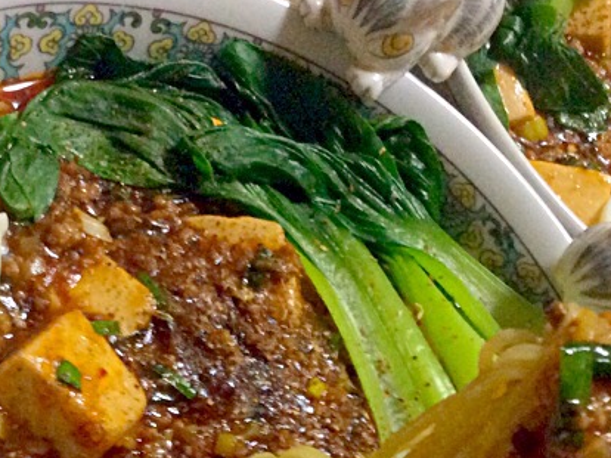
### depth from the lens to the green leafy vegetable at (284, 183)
10.5in

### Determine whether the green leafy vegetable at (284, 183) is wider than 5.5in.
no

